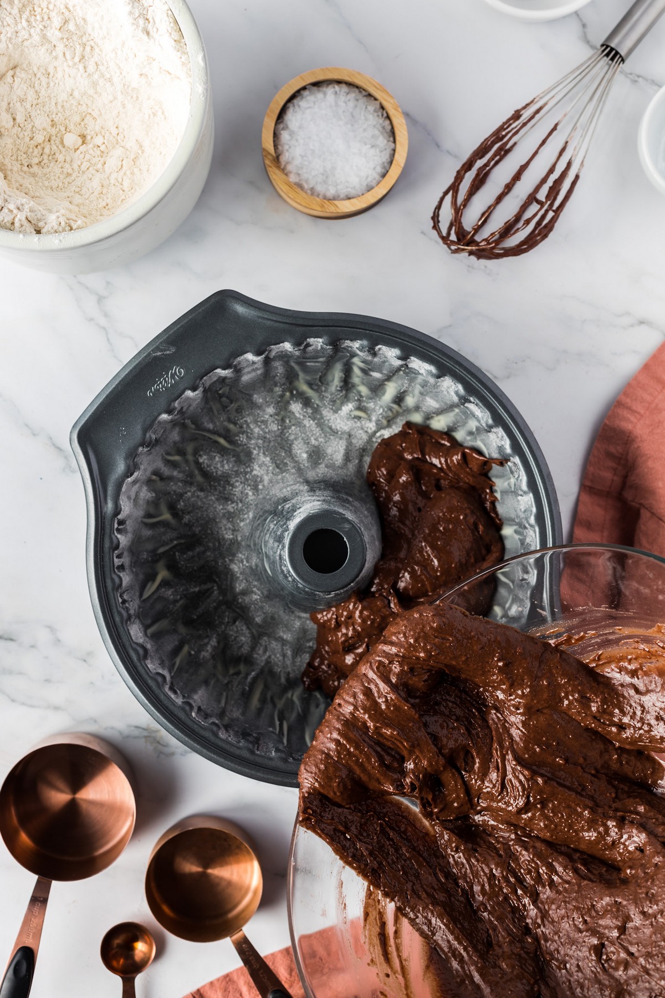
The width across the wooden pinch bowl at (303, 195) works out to 82 mm.
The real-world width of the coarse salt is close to 66 mm.
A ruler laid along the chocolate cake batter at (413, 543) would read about 150 mm.
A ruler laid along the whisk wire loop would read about 144 mm.
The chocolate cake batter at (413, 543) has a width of 74 mm.
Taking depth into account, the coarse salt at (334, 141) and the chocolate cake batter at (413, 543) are 223 mm apart.
